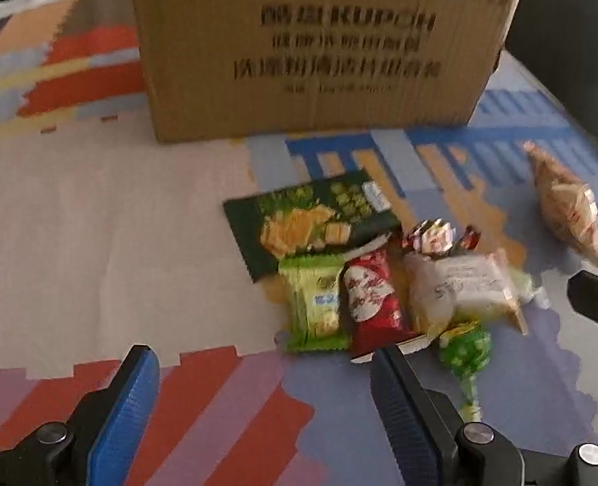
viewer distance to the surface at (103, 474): 6.7cm
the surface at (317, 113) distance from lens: 26.0cm
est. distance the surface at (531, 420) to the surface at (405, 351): 8.0cm
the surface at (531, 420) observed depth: 16.8cm
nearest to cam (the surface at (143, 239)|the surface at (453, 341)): the surface at (453, 341)
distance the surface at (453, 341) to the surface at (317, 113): 16.5cm
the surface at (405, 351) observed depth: 17.3cm
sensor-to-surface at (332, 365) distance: 18.1cm
